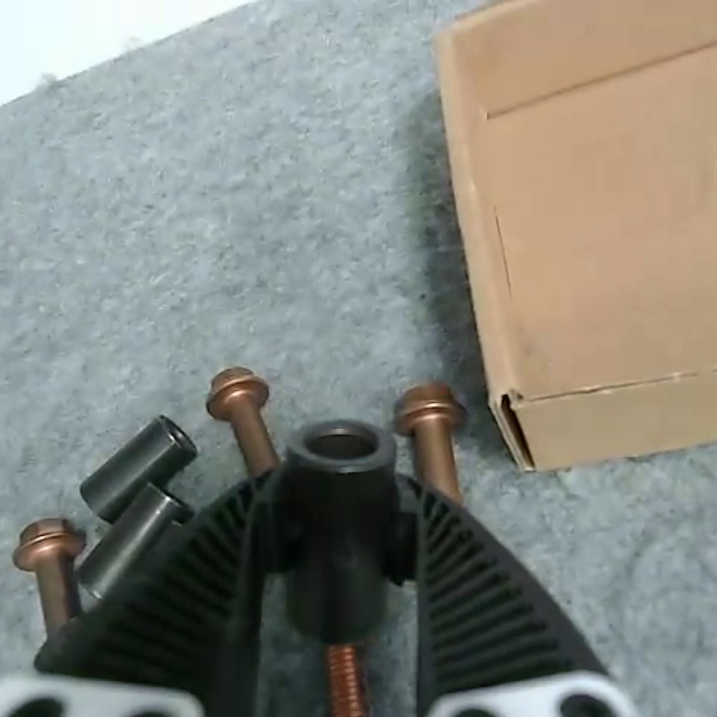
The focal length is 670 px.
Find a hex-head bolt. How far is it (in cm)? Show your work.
Position in the image: (50, 544)
Edges: (44, 618), (51, 518)
Apparent size = √((51 - 44)² + (618 - 518)²) = 100 px
Physical size ≈ 3.0 cm
Depth = focal length × physical size / apparent size = 670 × 3.0 / 100 = 20.1 cm
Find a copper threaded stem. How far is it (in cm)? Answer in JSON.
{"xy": [345, 675], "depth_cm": 15.3}
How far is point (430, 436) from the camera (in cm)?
18.4
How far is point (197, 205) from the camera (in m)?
0.300
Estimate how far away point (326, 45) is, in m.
0.337
